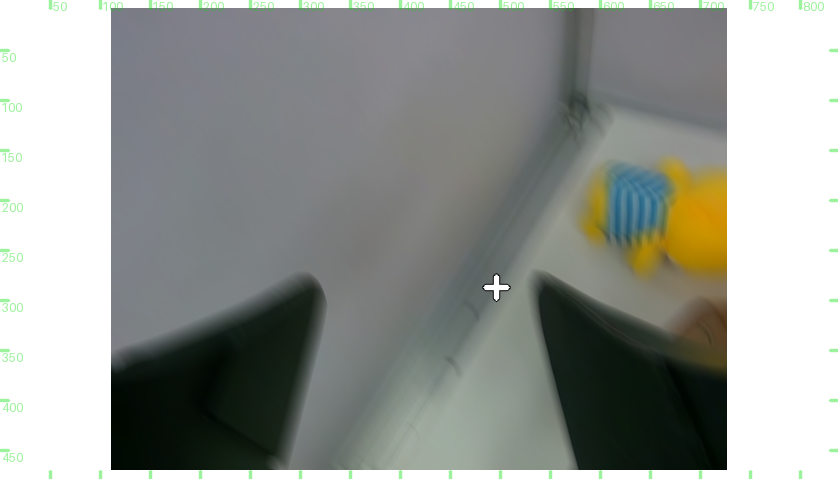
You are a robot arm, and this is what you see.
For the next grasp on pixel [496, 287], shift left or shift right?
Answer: Right.
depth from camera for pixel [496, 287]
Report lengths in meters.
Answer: 0.498 m.
